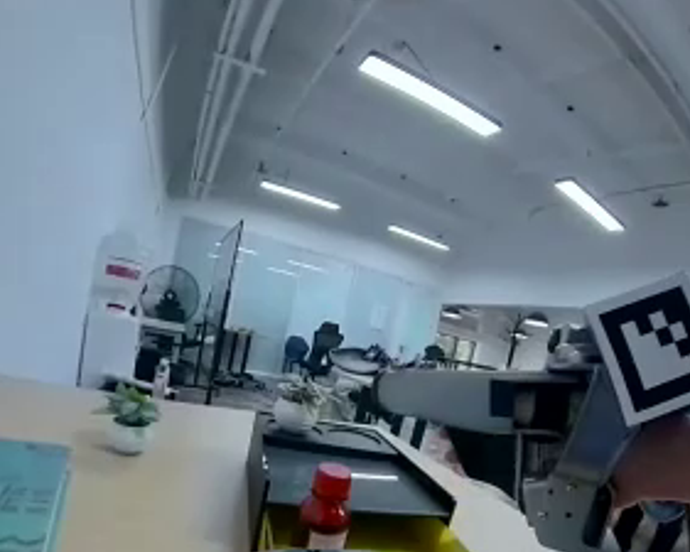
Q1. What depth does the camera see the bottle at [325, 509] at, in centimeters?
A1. Around 25.9 cm.

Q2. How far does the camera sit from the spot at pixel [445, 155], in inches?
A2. 204.3 in or so.

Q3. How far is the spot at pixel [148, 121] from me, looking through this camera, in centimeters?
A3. The camera is 263.6 cm from the spot at pixel [148, 121].

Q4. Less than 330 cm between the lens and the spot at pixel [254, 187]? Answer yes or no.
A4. No.

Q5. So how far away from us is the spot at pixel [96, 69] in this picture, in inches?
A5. The spot at pixel [96, 69] sits about 48.5 in away.

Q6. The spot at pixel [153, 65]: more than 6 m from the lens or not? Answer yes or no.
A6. No.

